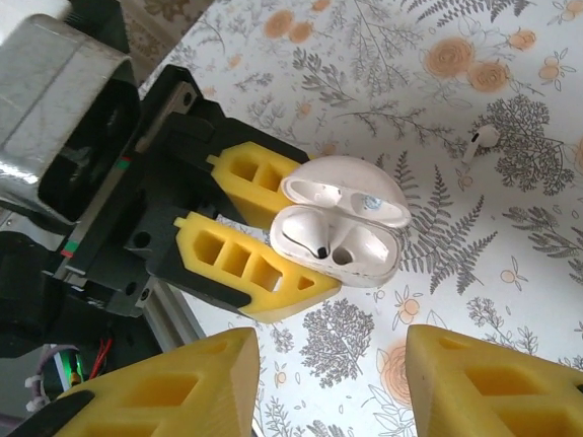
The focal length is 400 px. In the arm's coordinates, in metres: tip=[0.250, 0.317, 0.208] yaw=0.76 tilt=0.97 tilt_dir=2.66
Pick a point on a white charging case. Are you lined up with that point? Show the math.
White charging case: pixel (363, 204)
Where the gripper would land if it went straight down: (464, 368)
Offset right in the image ~ -0.003 m
Offset up in the image ~ 0.051 m
Image right, in the arm's axes = (cos(yaw), sin(yaw)) = (cos(0.76), sin(0.76)) = (0.725, 0.689)
Image up, in the arm's axes = (-sin(yaw), cos(yaw)) = (-0.689, 0.725)
Move = offset right * image right + offset up * image up = -0.003 * (0.725, 0.689) + 0.051 * (-0.689, 0.725) = (-0.037, 0.035) m
Goal = tip + move = (0.250, 0.317) + (-0.037, 0.035) = (0.213, 0.352) m
Distance to move = sqrt((-0.037)**2 + 0.035**2) = 0.051 m
Lined up (within 0.02 m)? 0.051 >= 0.02, so no
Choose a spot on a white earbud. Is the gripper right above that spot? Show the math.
White earbud: pixel (488, 137)
Where the gripper would land if it went straight down: (464, 368)
Offset right in the image ~ 0.044 m
Offset up in the image ~ 0.151 m
Image right, in the arm's axes = (cos(yaw), sin(yaw)) = (cos(0.76), sin(0.76)) = (0.725, 0.689)
Image up, in the arm's axes = (-sin(yaw), cos(yaw)) = (-0.689, 0.725)
Move = offset right * image right + offset up * image up = 0.044 * (0.725, 0.689) + 0.151 * (-0.689, 0.725) = (-0.072, 0.140) m
Goal = tip + move = (0.250, 0.317) + (-0.072, 0.140) = (0.178, 0.457) m
Distance to move = sqrt((-0.072)**2 + 0.140**2) = 0.157 m
Lined up (within 0.02 m)? 0.157 >= 0.02, so no
